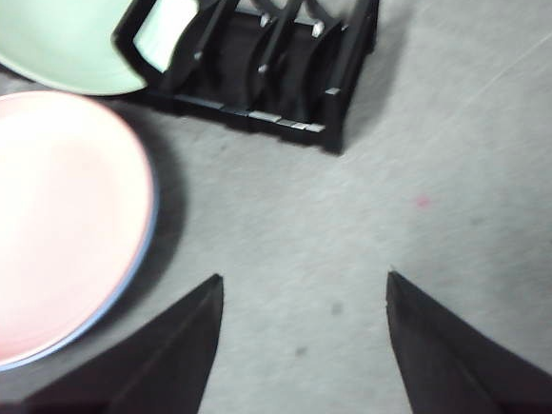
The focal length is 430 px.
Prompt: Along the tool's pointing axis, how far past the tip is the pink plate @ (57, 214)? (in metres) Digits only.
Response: 0.191

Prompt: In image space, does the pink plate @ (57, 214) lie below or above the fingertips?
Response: above

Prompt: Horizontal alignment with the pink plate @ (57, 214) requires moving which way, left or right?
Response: left

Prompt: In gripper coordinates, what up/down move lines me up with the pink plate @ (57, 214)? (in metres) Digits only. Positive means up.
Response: -0.067

